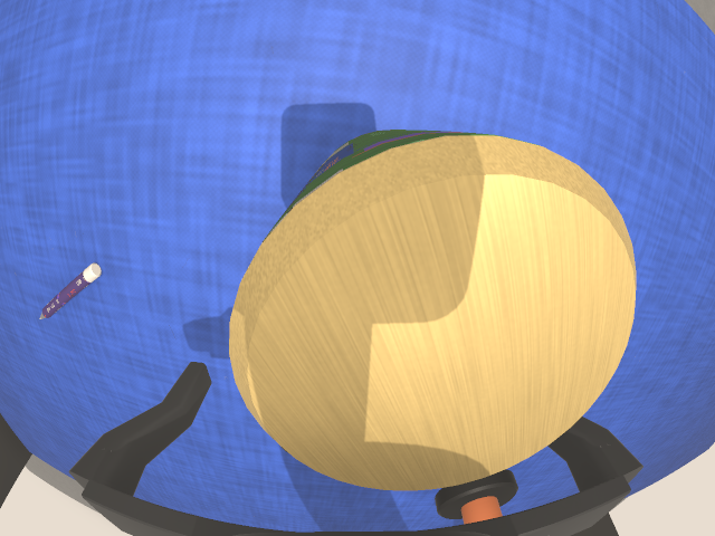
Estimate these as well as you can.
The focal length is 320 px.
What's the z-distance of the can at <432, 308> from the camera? Its depth is about 1.5 inches.
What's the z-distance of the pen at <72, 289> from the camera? Its depth is about 5.8 inches.
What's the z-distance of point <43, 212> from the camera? Its depth is about 5.3 inches.
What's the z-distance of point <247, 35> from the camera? Its depth is about 4.2 inches.
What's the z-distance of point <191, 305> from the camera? Its depth is about 6.5 inches.
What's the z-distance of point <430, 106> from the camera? Its depth is about 4.9 inches.
